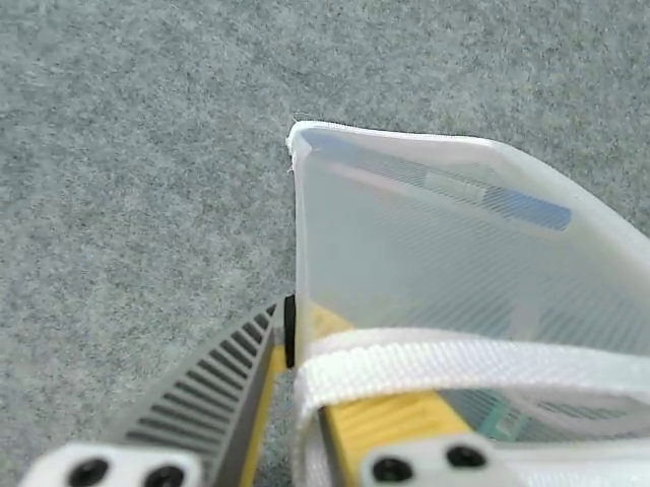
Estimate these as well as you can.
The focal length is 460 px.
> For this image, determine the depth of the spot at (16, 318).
The camera is 0.250 m from the spot at (16, 318).
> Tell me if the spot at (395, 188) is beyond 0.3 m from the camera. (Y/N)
N.
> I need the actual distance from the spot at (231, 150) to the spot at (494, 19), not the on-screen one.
About 0.181 m.
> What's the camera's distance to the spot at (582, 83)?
It's about 0.294 m away.
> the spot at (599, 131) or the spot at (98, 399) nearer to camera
The spot at (98, 399), it seems.
